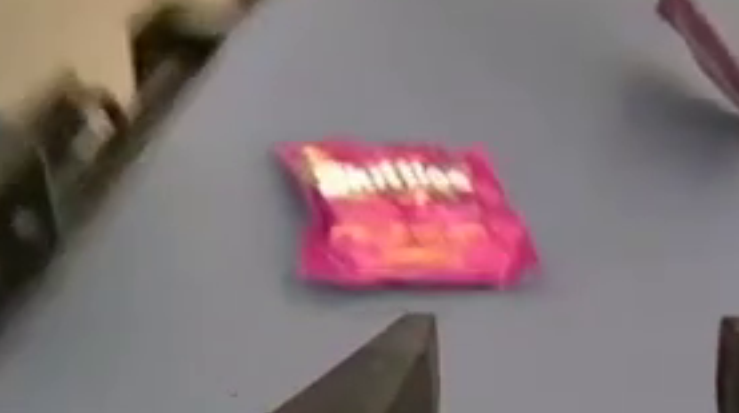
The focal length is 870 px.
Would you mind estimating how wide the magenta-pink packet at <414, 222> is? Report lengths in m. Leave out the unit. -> 0.073
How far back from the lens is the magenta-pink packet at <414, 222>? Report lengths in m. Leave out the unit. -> 0.292
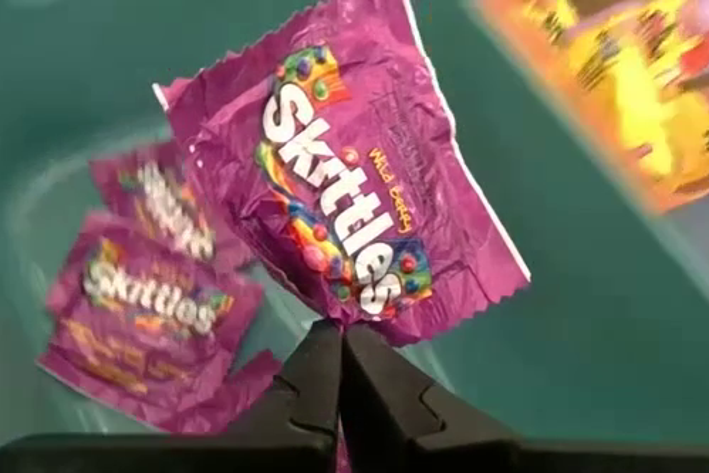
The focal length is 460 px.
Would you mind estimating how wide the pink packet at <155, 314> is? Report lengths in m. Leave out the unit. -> 0.081
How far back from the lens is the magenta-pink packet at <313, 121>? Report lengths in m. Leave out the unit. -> 0.101
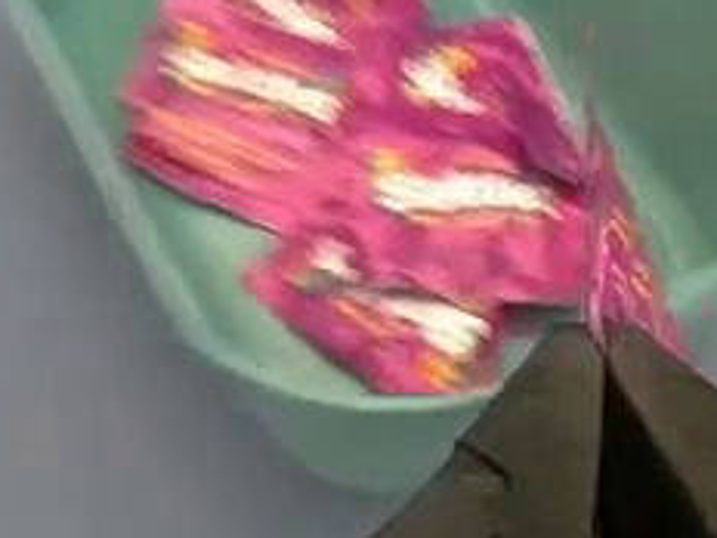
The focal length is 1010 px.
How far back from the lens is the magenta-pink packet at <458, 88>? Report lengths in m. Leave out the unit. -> 0.349
